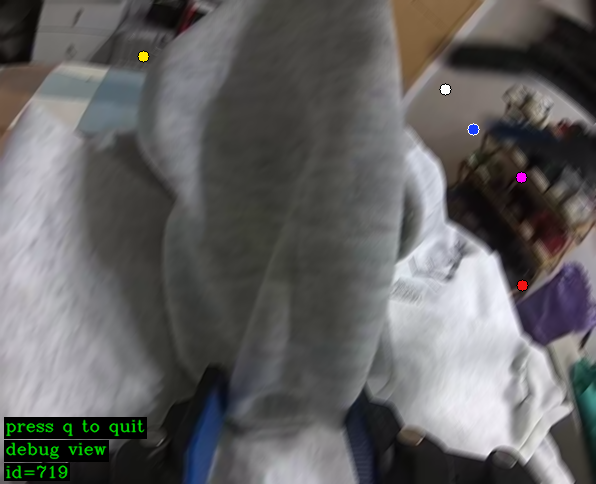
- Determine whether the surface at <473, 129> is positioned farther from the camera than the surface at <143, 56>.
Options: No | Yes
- Yes
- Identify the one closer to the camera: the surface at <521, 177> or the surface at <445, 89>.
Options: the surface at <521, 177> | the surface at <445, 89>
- the surface at <521, 177>
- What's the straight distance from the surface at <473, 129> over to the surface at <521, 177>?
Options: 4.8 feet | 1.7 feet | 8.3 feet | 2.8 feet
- 1.7 feet
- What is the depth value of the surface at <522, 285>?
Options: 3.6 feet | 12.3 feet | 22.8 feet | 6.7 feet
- 3.6 feet
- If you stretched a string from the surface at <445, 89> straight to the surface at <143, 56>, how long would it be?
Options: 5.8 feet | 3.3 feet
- 5.8 feet
